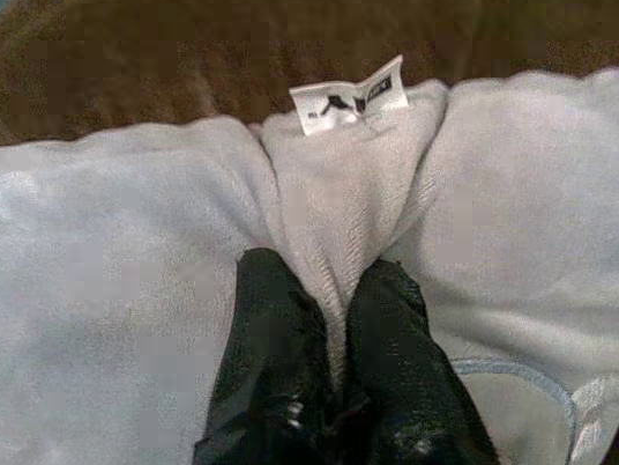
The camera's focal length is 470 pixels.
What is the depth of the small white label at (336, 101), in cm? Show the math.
Physical size ≈ 3.3 cm
Opposite edges: (297, 113), (402, 81)
Size in the image = √((402 - 297)² + (113 - 81)²) = 110 px
Depth = focal length × physical size / size in the image = 470 × 3.3 / 110 = 14.1 cm
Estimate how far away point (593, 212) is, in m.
0.10
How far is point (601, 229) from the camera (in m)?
0.10
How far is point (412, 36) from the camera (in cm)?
30.6
